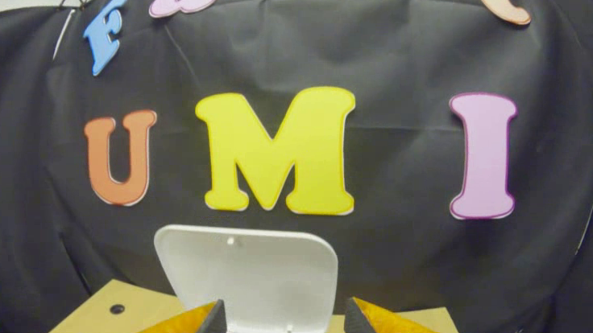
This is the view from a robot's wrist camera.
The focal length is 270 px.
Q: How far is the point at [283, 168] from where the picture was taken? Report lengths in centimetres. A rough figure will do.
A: 55 centimetres.
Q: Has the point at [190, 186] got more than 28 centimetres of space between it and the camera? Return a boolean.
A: True
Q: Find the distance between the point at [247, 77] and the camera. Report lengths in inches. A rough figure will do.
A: 21 inches.
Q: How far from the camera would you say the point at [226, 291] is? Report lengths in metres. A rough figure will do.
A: 0.24 metres.
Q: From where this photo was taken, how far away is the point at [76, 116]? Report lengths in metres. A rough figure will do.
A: 0.62 metres.
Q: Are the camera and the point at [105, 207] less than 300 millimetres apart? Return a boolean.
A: False
